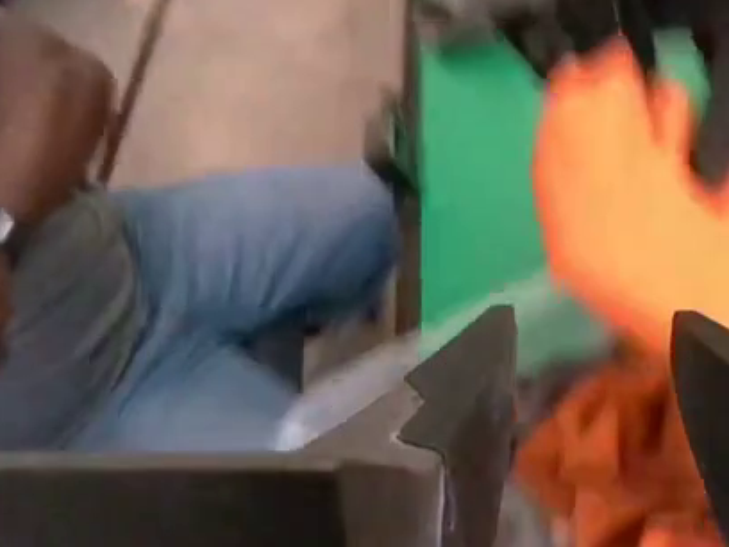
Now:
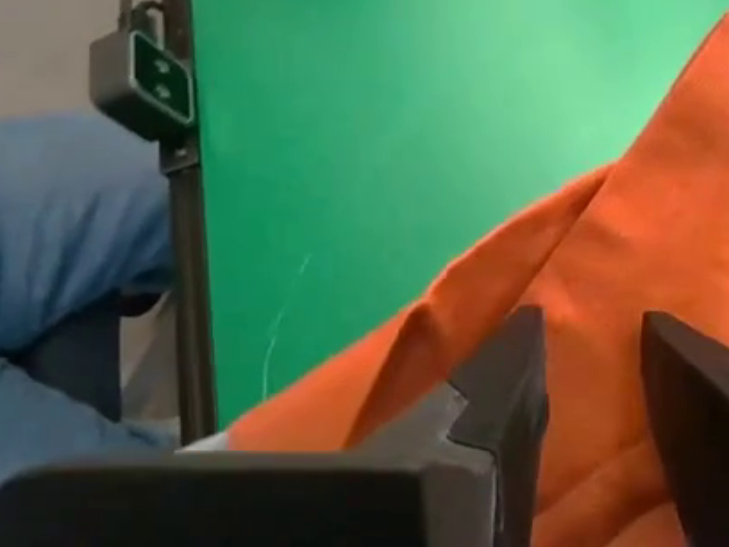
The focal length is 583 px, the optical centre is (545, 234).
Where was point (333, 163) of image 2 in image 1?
[513, 208]
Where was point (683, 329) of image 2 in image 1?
on the gripper
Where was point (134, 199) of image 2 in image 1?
[333, 232]
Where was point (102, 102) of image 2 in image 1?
[370, 155]
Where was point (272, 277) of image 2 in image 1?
[464, 285]
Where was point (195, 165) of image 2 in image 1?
[417, 202]
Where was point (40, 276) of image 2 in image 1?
[261, 285]
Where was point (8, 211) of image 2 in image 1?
[249, 233]
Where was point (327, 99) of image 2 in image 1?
[513, 162]
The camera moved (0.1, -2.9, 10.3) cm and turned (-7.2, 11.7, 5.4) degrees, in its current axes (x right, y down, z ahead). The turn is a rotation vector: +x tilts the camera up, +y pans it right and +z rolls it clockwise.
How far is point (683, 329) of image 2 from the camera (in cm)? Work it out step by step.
In image 1: it moves with the camera, so can't triangulate
Depth by eye ≈ 9.4 cm
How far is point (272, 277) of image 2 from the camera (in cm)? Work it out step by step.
In image 1: (464, 285)
Lens distortion: small
Without the rotation = (464, 285) rotated by (7.2, -11.7, -5.4) degrees = (340, 226)
Parallax in x = 340 - 272 = 68 px
Pixels from centre = 340 - 545 = -205 px
Depth = (focal length * move right - pixels from centre * move ahead) / parallax = (583 * 0.1 - (-205) * 10.3) / 68 = (58.3 - (-2111.5)) / 68 = 2169.8 / 68 = 31.9 cm
